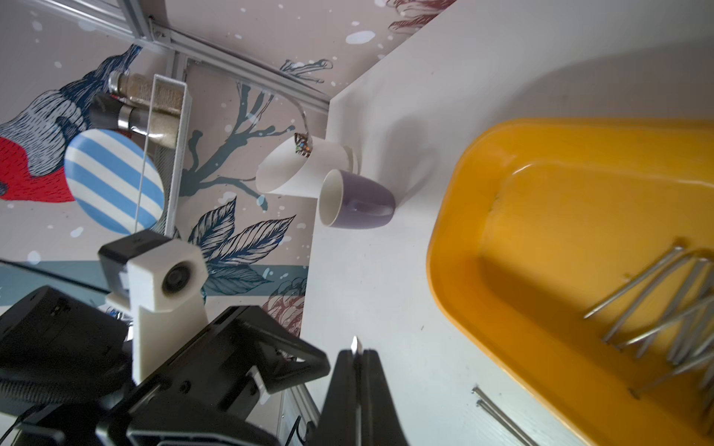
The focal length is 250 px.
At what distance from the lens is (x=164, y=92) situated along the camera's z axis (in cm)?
46.8

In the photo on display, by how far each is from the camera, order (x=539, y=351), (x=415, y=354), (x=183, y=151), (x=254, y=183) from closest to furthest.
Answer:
1. (x=539, y=351)
2. (x=415, y=354)
3. (x=183, y=151)
4. (x=254, y=183)

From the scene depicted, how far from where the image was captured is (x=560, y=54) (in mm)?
225

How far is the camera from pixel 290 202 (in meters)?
0.706

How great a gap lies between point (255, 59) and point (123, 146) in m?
0.319

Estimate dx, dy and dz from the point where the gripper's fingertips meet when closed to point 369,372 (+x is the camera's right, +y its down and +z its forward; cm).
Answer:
(0.3, -0.5, -1.5)

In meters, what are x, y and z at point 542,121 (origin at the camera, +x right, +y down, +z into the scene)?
(0.126, -0.063, 0.171)

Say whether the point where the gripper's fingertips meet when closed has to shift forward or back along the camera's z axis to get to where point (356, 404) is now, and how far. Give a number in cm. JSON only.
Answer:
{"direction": "back", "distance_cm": 2.6}

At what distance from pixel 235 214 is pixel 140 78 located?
0.997ft

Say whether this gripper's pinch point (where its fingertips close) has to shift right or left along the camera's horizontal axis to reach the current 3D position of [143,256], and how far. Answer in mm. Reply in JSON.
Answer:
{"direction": "left", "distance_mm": 114}

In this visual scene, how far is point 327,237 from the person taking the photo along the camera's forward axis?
59.4cm

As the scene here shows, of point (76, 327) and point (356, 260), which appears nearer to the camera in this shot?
point (76, 327)

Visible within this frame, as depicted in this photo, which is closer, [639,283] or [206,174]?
[639,283]

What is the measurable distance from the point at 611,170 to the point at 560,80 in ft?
0.298

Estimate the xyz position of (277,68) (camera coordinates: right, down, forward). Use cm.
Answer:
(-19.5, -34.2, 60.7)

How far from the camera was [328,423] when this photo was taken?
0.203 feet

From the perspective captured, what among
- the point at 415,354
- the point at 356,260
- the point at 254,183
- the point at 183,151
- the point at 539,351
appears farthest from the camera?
the point at 254,183

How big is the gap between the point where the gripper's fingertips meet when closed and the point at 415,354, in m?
0.268

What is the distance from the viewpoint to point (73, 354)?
0.158 meters

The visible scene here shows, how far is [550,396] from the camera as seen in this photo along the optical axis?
15.7cm

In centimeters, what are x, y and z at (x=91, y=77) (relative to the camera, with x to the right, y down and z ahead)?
(-51.8, -25.8, 48.5)

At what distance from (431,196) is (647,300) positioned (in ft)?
0.687

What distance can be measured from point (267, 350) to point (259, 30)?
1.825 feet

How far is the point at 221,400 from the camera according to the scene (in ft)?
0.551

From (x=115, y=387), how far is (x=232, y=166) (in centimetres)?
53.0

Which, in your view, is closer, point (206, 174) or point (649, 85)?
point (649, 85)

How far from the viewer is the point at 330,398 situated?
7.0 cm
